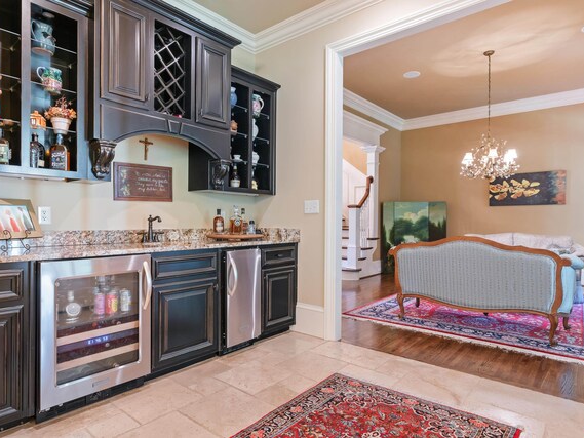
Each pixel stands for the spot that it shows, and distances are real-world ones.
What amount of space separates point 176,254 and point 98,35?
4.99 ft

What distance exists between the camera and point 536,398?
7.22ft

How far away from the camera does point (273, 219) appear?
3734 mm

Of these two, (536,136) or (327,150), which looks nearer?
(327,150)

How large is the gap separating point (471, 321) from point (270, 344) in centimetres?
224

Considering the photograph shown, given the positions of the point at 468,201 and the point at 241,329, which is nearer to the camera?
the point at 241,329

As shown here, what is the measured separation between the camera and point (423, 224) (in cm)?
680

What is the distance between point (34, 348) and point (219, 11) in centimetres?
313

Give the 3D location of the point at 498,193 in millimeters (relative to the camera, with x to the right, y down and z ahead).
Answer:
(3765, -467, 6485)

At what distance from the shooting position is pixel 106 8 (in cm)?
230

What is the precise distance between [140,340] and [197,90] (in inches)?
76.0

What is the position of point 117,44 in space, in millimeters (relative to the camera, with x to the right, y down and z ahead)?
(-1176, -1175, 2358)

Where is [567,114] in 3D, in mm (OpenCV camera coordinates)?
(4539, -1727, 5878)

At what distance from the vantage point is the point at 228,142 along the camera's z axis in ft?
10.3

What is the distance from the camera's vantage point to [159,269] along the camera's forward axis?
93.0 inches

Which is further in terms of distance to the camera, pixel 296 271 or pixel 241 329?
pixel 296 271

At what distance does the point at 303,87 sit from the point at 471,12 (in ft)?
5.00

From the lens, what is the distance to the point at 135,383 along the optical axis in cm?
227

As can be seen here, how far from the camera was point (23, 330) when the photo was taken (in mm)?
1795

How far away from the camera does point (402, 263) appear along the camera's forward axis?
393cm

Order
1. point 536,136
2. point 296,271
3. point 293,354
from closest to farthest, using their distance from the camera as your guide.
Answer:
point 293,354 < point 296,271 < point 536,136

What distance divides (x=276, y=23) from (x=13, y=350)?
3445mm

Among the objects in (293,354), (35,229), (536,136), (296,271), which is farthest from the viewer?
(536,136)
